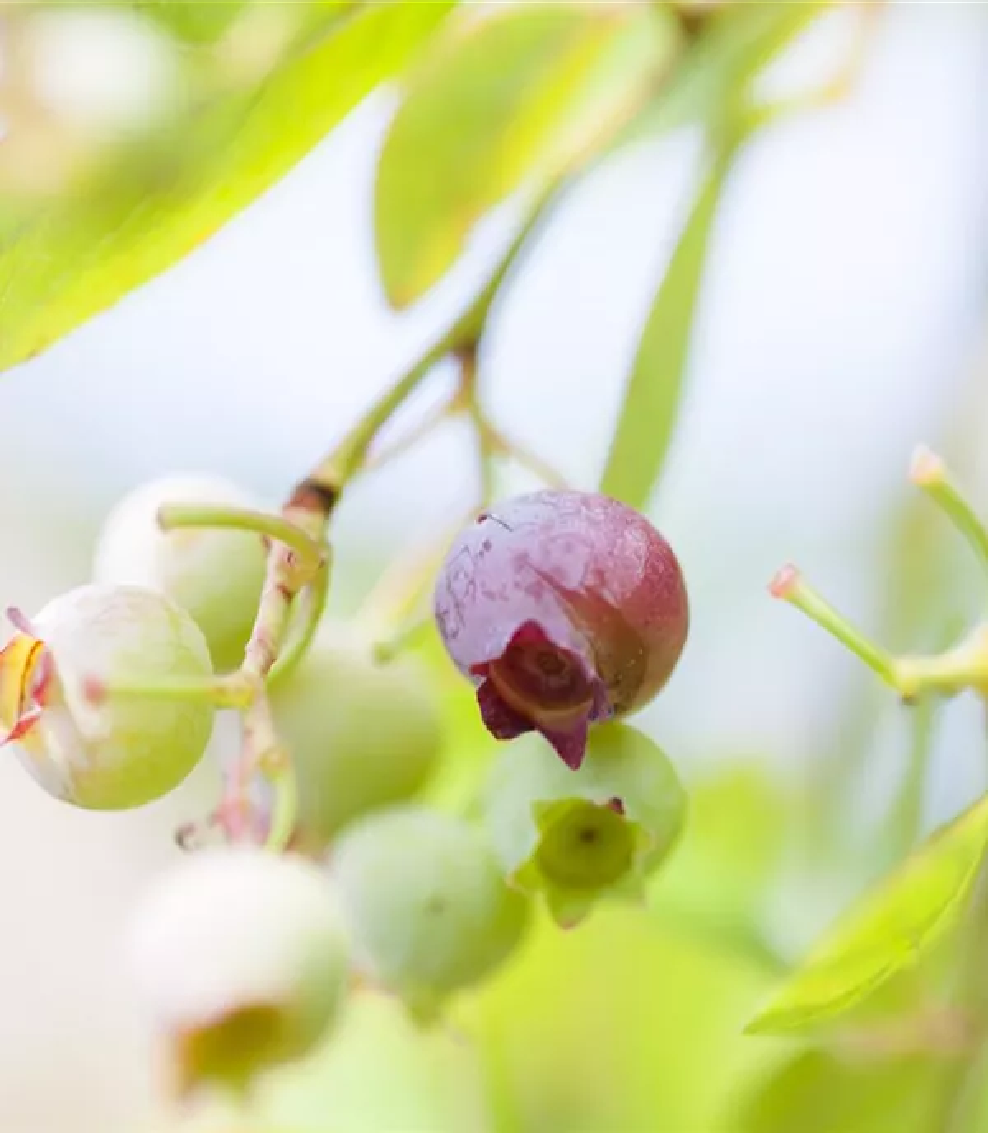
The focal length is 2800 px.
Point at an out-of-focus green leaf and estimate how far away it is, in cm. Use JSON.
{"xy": [664, 356], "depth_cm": 15.9}
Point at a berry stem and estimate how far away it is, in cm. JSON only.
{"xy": [310, 537], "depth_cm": 13.3}
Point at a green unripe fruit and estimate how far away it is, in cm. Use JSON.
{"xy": [239, 962], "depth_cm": 13.6}
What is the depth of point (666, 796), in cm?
13.4
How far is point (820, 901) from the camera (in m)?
0.21
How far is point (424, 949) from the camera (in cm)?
14.7
